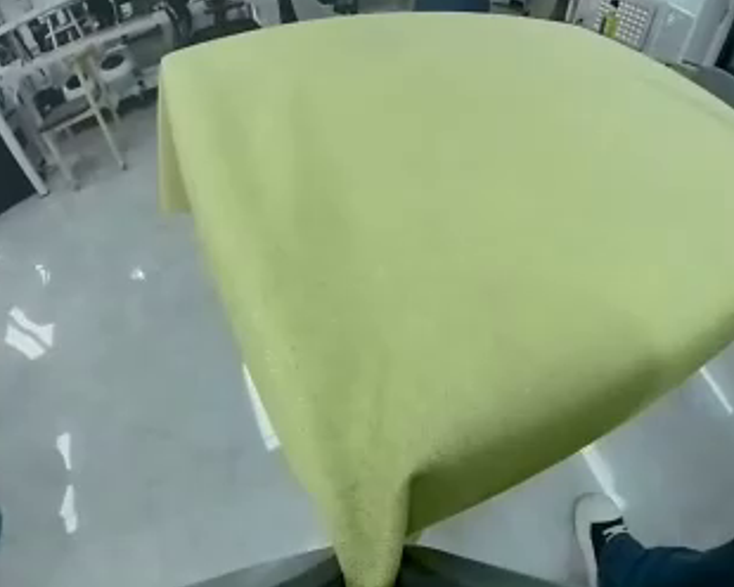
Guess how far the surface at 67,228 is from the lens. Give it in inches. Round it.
75
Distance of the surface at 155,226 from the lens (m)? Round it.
1.82
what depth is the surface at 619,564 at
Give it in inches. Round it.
26
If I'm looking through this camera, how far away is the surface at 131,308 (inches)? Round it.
57
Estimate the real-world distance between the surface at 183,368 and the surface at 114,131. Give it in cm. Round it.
272
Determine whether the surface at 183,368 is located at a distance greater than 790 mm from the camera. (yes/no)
yes
